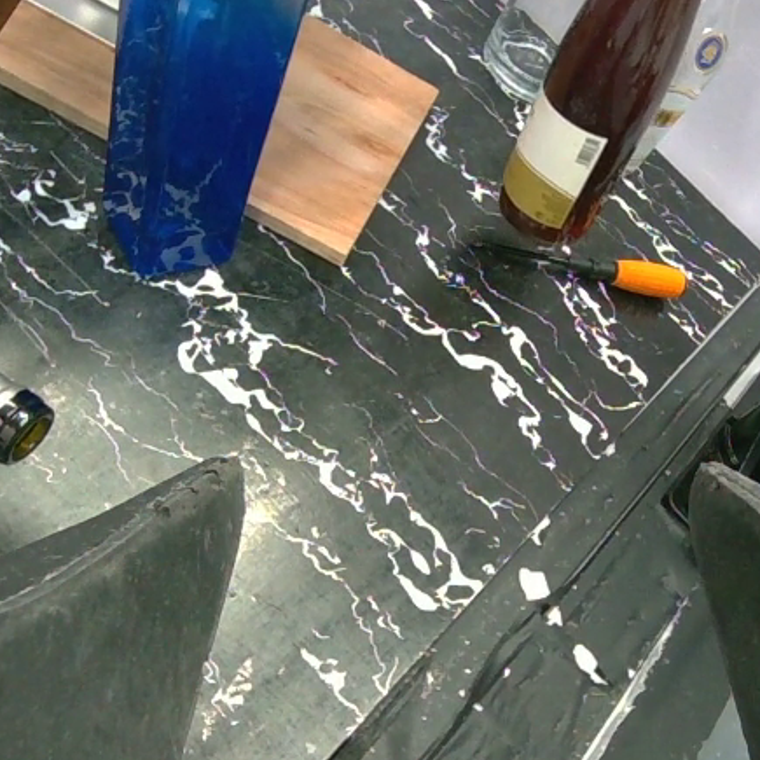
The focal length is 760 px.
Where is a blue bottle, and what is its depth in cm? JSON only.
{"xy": [208, 13], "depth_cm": 30.8}
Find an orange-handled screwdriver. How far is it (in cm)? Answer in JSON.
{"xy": [656, 280], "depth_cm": 61.3}
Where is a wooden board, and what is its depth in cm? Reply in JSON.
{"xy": [352, 102], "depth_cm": 57.7}
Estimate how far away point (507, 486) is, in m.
0.474
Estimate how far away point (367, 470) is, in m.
0.436
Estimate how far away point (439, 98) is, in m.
0.650
